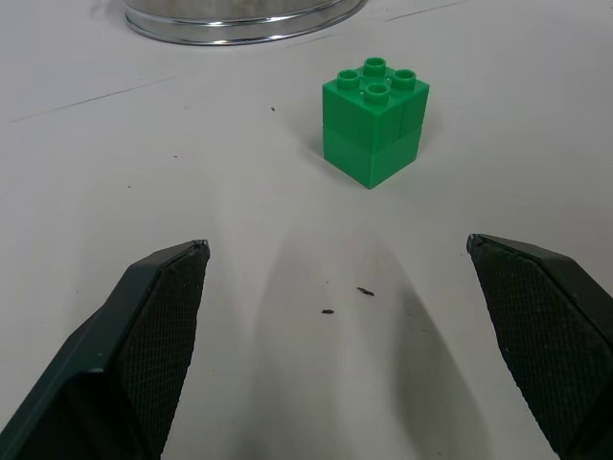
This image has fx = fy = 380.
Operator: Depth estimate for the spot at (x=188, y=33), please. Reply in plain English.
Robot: Approximately 277 mm.
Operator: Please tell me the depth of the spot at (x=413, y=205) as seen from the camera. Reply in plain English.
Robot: About 161 mm.
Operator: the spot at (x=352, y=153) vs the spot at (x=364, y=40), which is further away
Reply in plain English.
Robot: The spot at (x=364, y=40), it's more distant.
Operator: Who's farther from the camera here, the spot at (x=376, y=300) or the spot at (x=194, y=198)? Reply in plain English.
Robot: The spot at (x=194, y=198) is the more distant one.
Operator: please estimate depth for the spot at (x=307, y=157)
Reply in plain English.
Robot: 184 mm or so.
